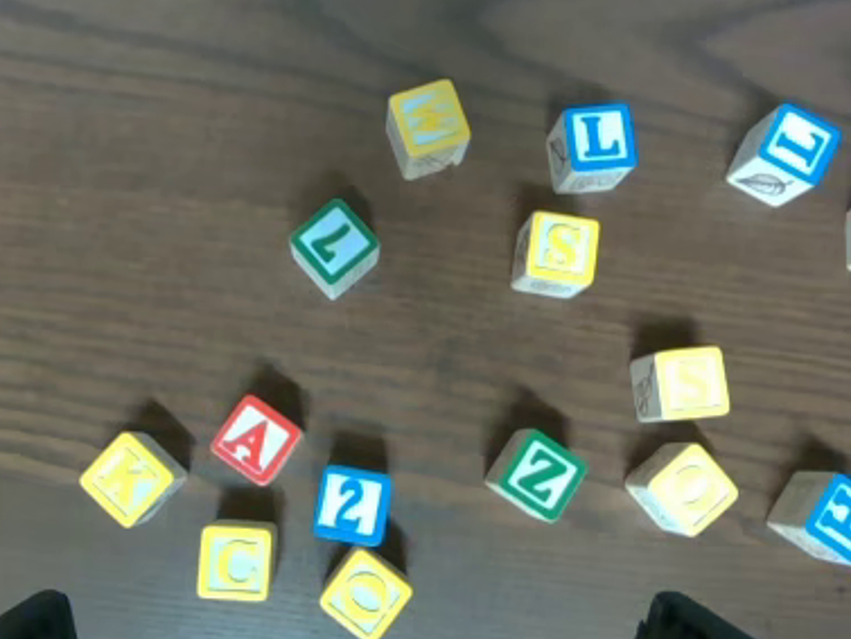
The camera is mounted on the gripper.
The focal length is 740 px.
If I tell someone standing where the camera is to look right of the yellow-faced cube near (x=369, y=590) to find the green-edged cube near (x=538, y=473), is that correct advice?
yes
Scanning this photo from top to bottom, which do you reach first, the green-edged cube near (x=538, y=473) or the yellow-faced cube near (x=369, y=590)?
the green-edged cube
